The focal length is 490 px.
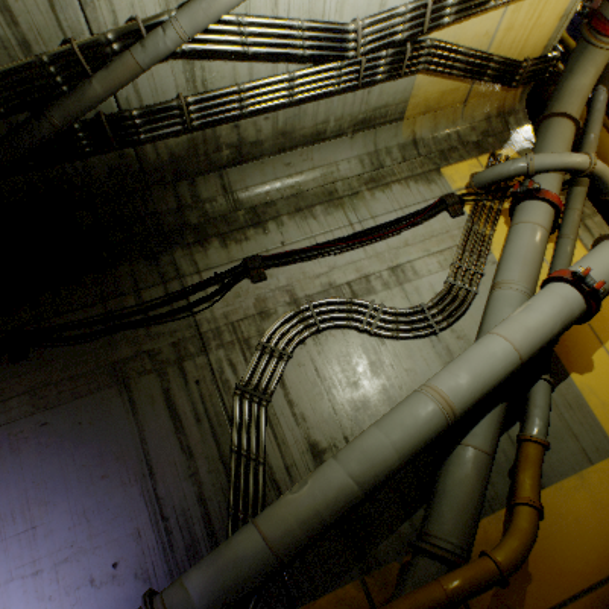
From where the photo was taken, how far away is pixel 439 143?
7558mm

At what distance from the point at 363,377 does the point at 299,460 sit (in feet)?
4.13

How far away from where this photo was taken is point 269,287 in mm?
6364

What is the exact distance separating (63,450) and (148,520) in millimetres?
1246

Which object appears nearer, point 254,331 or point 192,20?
point 192,20

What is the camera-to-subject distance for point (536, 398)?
5.24 metres

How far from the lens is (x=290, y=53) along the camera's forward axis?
5.28 m

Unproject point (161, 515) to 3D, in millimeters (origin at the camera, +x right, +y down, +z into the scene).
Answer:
(-1521, 2266, 5123)

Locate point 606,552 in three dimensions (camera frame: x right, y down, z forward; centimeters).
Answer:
(331, 272, 519)

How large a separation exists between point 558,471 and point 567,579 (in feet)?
3.65

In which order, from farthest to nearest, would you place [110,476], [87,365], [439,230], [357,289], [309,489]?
[439,230] → [357,289] → [87,365] → [110,476] → [309,489]

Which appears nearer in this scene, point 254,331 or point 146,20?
point 146,20

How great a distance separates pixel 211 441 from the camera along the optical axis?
5483 mm

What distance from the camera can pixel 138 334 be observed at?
19.7 ft

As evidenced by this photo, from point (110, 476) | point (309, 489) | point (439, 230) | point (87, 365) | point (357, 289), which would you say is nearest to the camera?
point (309, 489)

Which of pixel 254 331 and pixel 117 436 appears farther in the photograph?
pixel 254 331

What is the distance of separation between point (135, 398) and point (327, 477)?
2617mm

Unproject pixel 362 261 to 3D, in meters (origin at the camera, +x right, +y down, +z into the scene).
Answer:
(0.79, -0.56, 6.61)

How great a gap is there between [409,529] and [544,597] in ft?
5.03

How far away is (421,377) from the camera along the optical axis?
594 cm

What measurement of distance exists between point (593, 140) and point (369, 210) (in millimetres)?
3523

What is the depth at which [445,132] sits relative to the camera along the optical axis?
24.9 ft

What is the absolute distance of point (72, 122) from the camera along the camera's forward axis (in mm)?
4838
